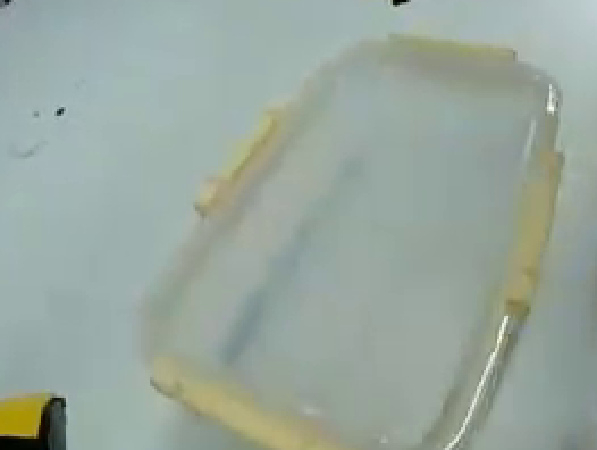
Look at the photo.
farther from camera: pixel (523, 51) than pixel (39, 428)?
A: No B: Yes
B
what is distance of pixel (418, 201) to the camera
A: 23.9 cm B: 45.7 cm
A
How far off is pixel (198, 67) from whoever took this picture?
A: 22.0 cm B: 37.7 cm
B
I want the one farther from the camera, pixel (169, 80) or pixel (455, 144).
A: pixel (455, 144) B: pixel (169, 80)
B
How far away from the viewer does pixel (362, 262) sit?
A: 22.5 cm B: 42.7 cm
A
